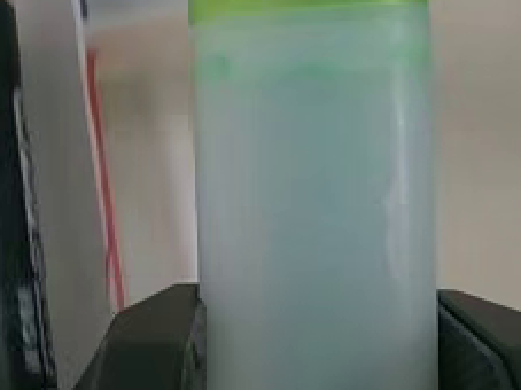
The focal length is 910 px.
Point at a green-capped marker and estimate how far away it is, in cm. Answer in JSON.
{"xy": [315, 166], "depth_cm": 9.1}
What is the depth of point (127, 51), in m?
0.170
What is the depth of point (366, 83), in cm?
9.1
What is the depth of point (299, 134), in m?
0.092
